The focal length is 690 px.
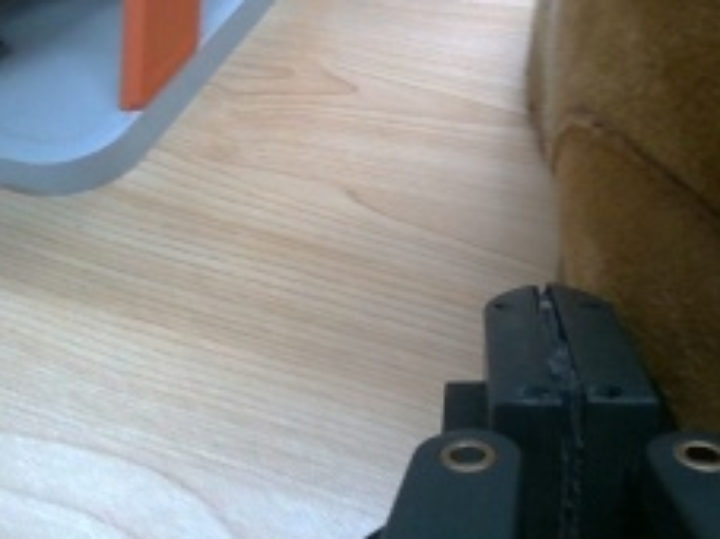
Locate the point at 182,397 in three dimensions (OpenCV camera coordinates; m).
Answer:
(-0.043, 0.032, 0.179)

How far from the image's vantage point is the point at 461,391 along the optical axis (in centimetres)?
9.3

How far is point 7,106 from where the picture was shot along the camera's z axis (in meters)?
0.24

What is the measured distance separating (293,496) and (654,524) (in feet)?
0.35

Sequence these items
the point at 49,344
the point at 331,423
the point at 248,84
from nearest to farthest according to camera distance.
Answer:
the point at 331,423
the point at 49,344
the point at 248,84

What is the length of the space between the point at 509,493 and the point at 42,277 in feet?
0.58

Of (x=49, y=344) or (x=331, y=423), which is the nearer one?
(x=331, y=423)

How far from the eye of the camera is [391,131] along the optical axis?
9.36 inches

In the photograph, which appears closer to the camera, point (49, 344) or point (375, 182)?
point (49, 344)

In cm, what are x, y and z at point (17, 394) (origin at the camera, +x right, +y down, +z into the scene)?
(-8.2, 3.1, 18.5)

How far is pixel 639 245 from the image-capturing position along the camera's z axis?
0.330 ft

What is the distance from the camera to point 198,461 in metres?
0.17

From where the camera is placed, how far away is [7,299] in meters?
0.20

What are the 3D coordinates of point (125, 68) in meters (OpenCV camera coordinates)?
(-0.070, -0.062, 0.232)

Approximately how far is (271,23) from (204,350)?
152 millimetres

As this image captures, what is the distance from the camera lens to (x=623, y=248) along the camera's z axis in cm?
9.8

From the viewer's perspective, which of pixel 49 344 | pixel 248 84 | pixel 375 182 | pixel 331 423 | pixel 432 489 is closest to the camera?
pixel 432 489

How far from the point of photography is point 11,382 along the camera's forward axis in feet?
0.61

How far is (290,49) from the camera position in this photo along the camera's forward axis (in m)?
0.27

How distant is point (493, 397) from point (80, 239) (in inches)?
6.68

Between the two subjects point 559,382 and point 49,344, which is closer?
point 559,382

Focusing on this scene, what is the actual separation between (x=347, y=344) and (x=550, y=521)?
11.1 cm

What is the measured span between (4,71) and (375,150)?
128 mm
